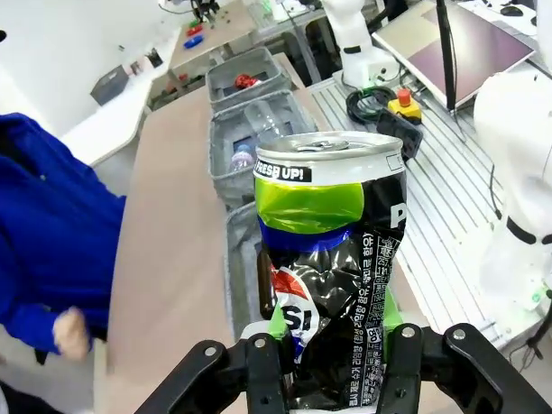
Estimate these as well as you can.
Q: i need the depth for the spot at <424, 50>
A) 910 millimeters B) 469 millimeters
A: A
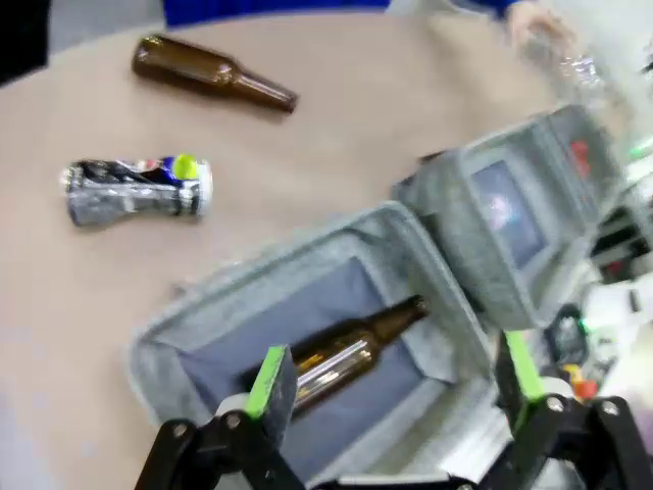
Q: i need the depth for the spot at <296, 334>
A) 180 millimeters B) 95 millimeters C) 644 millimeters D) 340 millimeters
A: D
